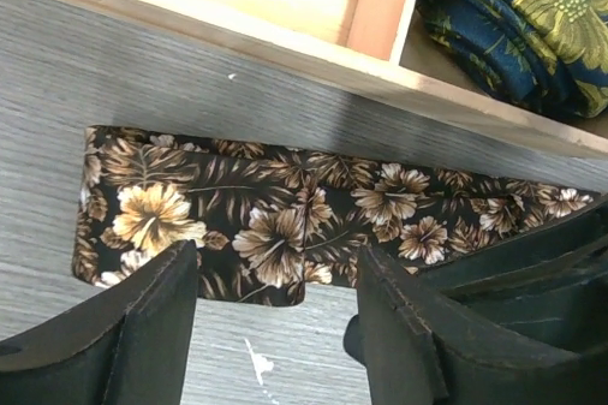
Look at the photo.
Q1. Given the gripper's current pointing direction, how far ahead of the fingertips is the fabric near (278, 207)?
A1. roughly 0.023 m

